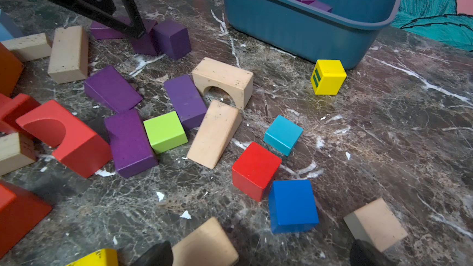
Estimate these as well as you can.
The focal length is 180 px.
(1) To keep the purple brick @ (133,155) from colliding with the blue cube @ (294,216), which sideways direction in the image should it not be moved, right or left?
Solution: right
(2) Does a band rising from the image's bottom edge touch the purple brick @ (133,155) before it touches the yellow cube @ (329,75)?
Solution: yes
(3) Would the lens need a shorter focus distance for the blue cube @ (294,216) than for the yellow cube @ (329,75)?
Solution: yes
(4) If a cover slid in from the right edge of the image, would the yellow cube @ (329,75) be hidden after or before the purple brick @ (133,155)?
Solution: before
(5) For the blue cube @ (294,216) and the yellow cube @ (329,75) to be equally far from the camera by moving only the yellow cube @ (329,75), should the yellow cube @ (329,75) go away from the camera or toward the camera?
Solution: toward the camera
